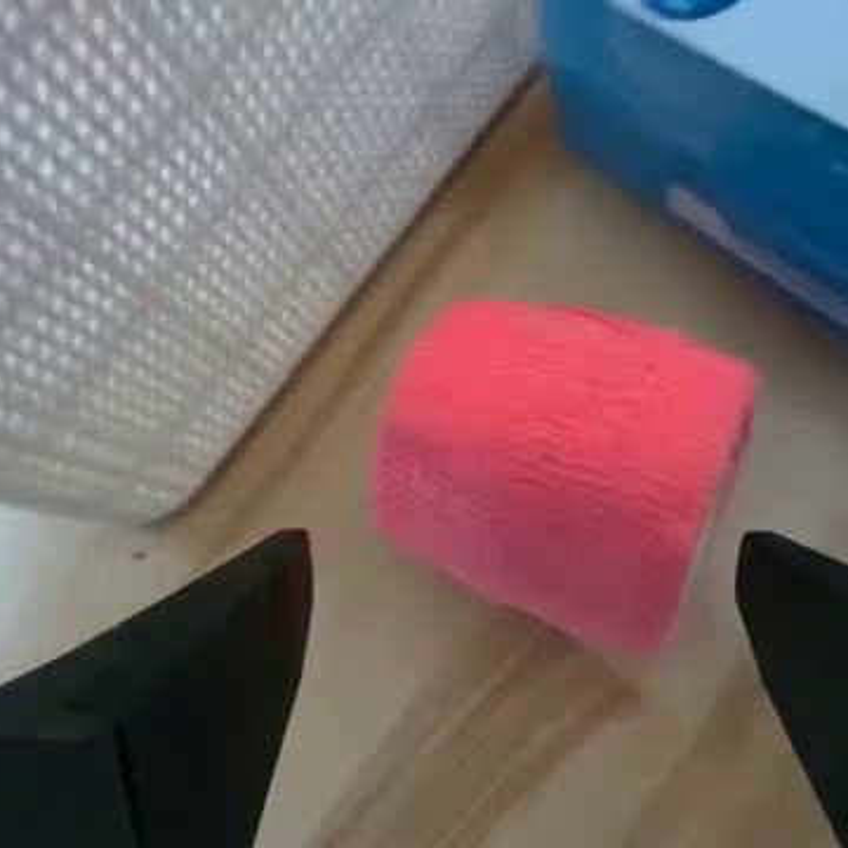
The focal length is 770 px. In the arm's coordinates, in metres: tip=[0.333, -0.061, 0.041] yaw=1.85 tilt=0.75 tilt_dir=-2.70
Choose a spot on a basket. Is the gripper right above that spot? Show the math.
Basket: pixel (53, 236)
Going straight down, the gripper lands at: (530, 567)
Error right in the picture ≈ -0.064 m
Error up in the picture ≈ 0.042 m
Picture right, in the arm's axes = (cos(yaw), sin(yaw)) = (cos(1.85), sin(1.85)) = (-0.276, 0.961)
Picture up, in the arm's axes = (-sin(yaw), cos(yaw)) = (-0.961, -0.276)
Move = error right × picture right + error up × picture up = -0.064 × (-0.276, 0.961) + 0.042 × (-0.961, -0.276) = (-0.023, -0.073) m
New position = tip + move = (0.333, -0.061) + (-0.023, -0.073) = (0.310, -0.134) m
Distance to move = √((-0.023)² + (-0.073)²) = 0.077 m
Lined up (within 0.02 m)? 0.077 ≥ 0.02, so no
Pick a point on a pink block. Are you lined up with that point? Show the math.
Pink block: pixel (559, 467)
Going straight down, the gripper lands at: (530, 567)
Error right in the picture ≈ 0.005 m
Error up in the picture ≈ 0.012 m
Picture right, in the arm's axes = (cos(yaw), sin(yaw)) = (cos(1.85), sin(1.85)) = (-0.276, 0.961)
Picture up, in the arm's axes = (-sin(yaw), cos(yaw)) = (-0.961, -0.276)
Move = error right × picture right + error up × picture up = 0.005 × (-0.276, 0.961) + 0.012 × (-0.961, -0.276) = (-0.013, 0.001) m
New position = tip + move = (0.333, -0.061) + (-0.013, 0.001) = (0.320, -0.060) m
Distance to move = √((-0.013)² + 0.001²) = 0.013 m
Lined up (within 0.02 m)? 0.013 < 0.02, so yes
